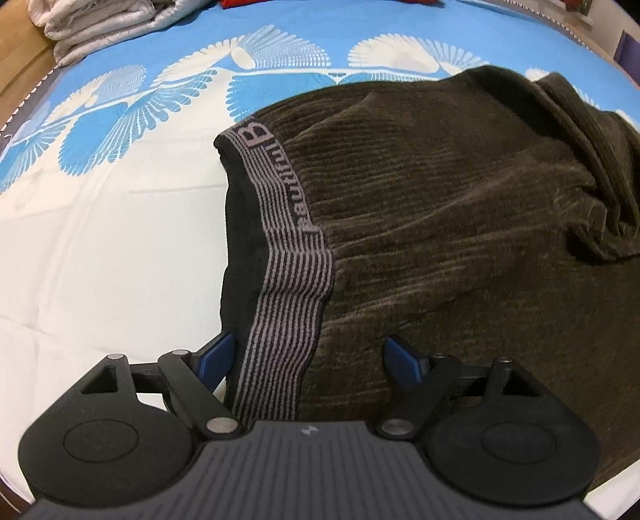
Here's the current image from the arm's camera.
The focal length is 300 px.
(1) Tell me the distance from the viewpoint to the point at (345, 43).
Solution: 0.334 m
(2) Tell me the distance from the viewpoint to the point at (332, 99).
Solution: 0.251 m
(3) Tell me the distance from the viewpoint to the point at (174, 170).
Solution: 0.250 m
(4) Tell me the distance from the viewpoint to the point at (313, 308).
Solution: 0.162 m
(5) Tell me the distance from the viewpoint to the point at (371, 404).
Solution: 0.146 m
